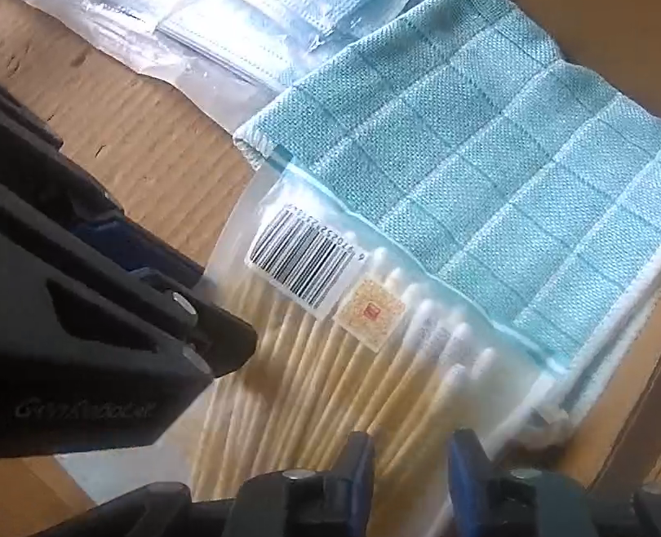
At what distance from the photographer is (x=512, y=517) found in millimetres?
92

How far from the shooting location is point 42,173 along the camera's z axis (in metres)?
0.123

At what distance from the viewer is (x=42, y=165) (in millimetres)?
123

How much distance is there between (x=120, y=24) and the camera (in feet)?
0.728
